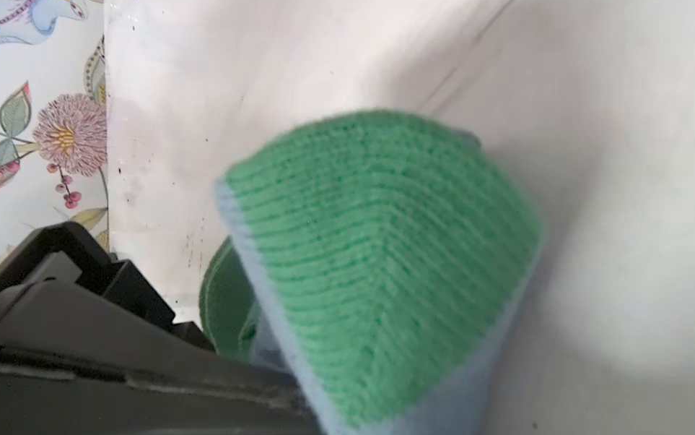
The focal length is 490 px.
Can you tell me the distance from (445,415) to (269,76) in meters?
0.137

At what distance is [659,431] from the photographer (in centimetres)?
6.8

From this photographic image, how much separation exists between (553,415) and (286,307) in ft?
0.170

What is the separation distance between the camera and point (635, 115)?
6.6 cm

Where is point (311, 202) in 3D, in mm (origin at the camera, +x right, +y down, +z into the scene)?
(-5, -2, 72)

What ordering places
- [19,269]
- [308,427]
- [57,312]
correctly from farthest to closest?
1. [19,269]
2. [57,312]
3. [308,427]

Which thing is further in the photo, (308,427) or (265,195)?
(308,427)

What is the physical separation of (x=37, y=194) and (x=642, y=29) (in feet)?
2.266

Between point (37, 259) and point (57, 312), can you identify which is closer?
point (57, 312)

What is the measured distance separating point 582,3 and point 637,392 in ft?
0.188

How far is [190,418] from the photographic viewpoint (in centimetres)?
10.1

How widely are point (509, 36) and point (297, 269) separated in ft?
0.177

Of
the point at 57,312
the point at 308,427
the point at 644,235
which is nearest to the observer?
the point at 644,235

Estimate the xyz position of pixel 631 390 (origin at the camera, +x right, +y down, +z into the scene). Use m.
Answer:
(0.045, 0.025, 0.071)

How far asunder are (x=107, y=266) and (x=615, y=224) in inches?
5.88

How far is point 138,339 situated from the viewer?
0.375 ft

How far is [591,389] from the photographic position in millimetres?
77

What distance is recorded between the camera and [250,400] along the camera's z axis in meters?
0.103

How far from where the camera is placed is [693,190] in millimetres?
60

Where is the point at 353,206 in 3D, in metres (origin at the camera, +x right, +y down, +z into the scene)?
(0.001, -0.002, 0.070)

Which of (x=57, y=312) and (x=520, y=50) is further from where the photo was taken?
(x=57, y=312)

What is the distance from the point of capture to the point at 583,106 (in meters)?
0.073

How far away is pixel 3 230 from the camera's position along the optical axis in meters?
0.609
